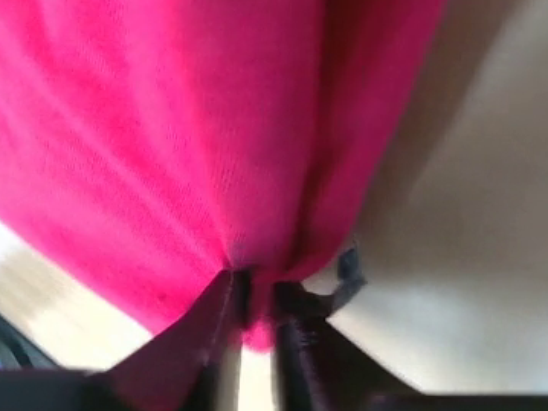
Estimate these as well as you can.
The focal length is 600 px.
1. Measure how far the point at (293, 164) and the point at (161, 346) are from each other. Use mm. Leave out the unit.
40
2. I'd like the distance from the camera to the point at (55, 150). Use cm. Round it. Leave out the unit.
14
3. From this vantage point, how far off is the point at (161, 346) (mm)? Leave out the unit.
94
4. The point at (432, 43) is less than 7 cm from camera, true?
No.
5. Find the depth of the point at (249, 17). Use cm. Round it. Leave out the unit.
9
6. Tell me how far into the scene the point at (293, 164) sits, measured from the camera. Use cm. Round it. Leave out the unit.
11
